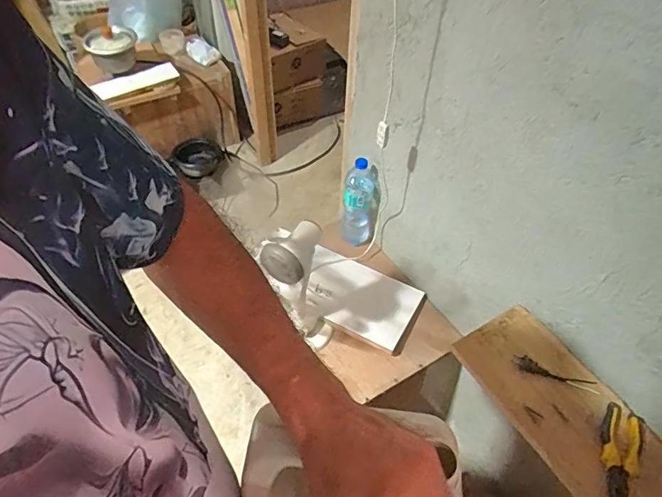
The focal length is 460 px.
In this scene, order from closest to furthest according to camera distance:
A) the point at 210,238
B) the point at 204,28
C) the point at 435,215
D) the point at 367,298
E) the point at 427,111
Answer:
1. the point at 210,238
2. the point at 427,111
3. the point at 435,215
4. the point at 367,298
5. the point at 204,28

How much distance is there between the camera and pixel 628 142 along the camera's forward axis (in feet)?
1.998

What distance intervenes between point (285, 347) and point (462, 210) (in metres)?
0.694

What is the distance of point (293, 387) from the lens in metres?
0.328

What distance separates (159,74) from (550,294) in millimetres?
1782

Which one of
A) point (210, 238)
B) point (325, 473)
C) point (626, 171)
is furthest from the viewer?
point (626, 171)

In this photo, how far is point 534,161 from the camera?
74.2 cm

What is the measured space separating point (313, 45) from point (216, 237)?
6.407 feet

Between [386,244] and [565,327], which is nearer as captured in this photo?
[565,327]

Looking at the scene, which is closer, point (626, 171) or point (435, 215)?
point (626, 171)

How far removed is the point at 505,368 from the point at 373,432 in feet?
1.817

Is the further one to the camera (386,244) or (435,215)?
(386,244)

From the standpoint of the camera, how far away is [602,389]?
2.525 ft

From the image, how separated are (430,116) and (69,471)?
0.846 m

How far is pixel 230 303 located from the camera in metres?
0.363

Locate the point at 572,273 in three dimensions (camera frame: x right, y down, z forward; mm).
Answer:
(406, 42, 773)

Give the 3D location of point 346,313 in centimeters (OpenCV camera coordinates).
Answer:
(3.7, 15.5, 110.6)

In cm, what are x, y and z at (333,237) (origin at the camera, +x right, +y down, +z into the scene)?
(0.7, -3.3, 133.0)

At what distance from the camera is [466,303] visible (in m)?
1.048

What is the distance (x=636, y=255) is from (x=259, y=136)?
1665 millimetres

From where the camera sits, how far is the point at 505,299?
94.0 centimetres

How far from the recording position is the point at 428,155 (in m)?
0.964

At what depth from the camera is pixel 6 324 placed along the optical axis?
0.186m
